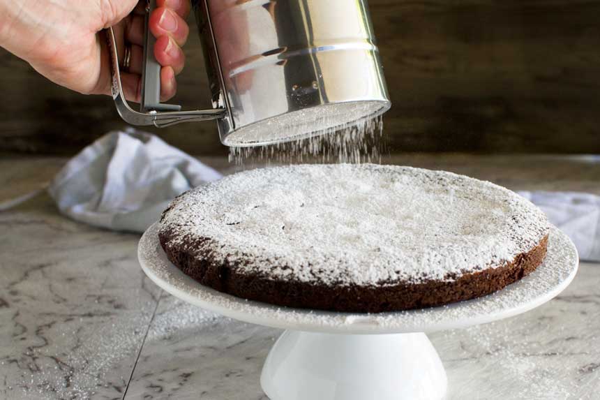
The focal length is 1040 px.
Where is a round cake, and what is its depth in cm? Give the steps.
Pixel: (354, 236)
Edges: (158, 234), (546, 239)
Apparent span = √((546 - 158)² + (239 - 234)²) = 388 px
Real span ≈ 22.8 cm
Depth = focal length × real span / apparent span = 1040 × 22.8 / 388 = 61.1 cm
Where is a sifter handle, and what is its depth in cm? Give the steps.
Pixel: (151, 91)
Edges: (105, 32), (178, 123)
Apparent span = √((178 - 105)² + (123 - 32)²) = 117 px
Real span ≈ 7.3 cm
Depth = focal length × real span / apparent span = 1040 × 7.3 / 117 = 64.9 cm
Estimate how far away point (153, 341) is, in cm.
73.5
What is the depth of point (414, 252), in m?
0.582
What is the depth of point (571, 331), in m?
0.744
